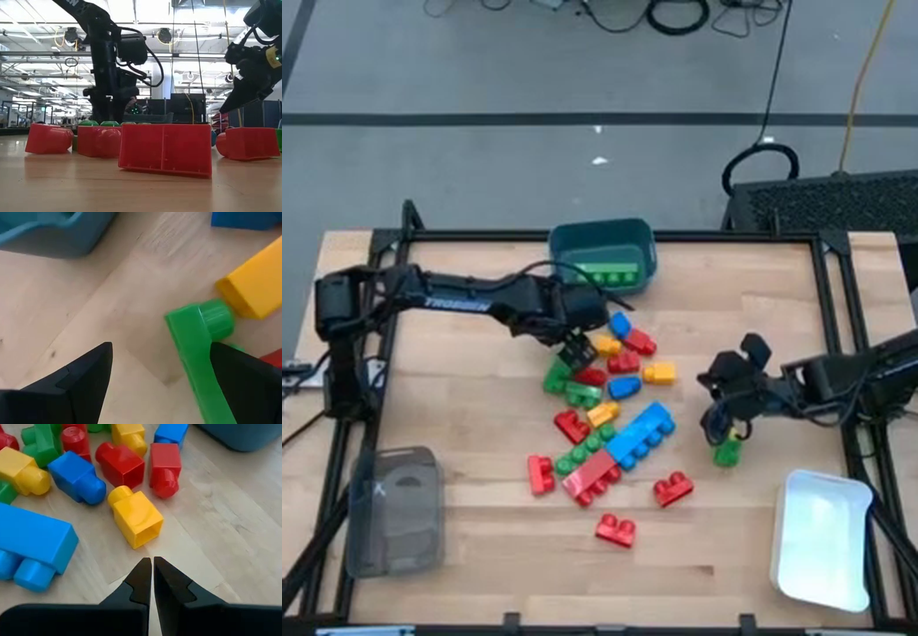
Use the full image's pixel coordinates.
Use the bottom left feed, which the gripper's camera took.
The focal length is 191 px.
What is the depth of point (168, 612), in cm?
7.2
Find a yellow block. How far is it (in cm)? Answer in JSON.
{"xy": [135, 517], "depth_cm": 16.6}
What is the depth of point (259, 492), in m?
0.23
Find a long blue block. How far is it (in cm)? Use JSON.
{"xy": [3, 536], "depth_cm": 15.2}
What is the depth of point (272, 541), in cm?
19.4
